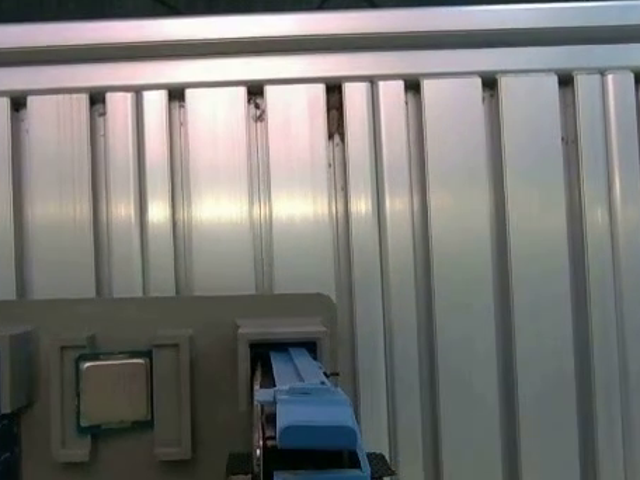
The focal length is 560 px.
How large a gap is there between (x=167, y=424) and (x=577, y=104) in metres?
0.261

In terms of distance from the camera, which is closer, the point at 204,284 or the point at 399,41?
the point at 204,284

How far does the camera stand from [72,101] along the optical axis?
27.3 cm

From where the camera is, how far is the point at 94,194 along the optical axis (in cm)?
27.4

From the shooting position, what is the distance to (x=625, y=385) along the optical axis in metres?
0.296

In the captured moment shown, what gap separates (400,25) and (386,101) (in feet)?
0.130

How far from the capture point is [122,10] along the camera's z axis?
1108 mm

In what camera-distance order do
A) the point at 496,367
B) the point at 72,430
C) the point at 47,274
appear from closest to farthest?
the point at 72,430, the point at 47,274, the point at 496,367

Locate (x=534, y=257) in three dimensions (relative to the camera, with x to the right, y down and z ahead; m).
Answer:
(0.109, 0.009, 0.295)

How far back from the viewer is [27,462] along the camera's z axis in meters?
0.248

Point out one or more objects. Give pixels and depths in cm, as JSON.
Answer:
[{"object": "disk", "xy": [313, 476], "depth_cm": 12.0}]

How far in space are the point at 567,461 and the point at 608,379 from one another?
46mm

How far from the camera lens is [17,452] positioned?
246 mm

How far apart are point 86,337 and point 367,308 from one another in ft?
0.449

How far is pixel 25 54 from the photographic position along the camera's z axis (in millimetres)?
273

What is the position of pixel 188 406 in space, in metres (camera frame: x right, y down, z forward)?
(-0.061, 0.078, 0.253)

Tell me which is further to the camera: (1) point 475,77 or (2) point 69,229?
(1) point 475,77

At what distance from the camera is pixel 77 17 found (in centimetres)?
109.8
